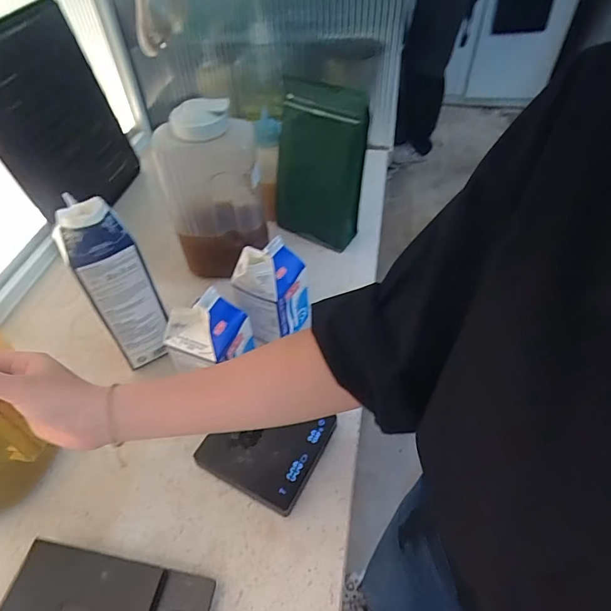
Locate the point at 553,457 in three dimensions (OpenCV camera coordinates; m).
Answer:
(0.162, 0.099, 0.284)

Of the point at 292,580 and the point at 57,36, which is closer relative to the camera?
the point at 292,580

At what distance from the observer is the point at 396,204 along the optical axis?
5.753ft

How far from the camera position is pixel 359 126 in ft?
1.910

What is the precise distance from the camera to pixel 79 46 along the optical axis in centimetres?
68.4

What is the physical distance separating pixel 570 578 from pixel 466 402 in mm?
121

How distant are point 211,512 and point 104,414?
20.0cm

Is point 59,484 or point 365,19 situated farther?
point 365,19

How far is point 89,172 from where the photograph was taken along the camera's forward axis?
778 millimetres

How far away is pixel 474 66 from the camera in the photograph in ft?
6.885

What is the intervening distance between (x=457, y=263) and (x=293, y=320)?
336 millimetres

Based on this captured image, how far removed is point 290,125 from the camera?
2.015ft

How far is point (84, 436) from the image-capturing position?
0.327 meters

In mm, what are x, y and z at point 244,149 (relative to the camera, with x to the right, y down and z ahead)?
(-75, -193, 537)

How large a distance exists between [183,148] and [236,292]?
181 mm

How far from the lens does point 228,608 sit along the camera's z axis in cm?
40.6

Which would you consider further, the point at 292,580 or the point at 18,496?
the point at 18,496

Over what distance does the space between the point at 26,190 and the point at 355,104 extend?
0.488 meters

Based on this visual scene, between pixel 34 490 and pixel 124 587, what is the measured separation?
0.523ft

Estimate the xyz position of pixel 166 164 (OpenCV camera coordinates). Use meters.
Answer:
(-0.170, -0.172, 0.531)

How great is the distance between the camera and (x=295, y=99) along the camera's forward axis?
59.8cm

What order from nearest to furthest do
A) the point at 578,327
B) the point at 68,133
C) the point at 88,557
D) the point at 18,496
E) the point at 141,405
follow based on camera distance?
the point at 578,327, the point at 141,405, the point at 88,557, the point at 18,496, the point at 68,133

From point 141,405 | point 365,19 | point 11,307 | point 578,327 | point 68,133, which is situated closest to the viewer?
point 578,327
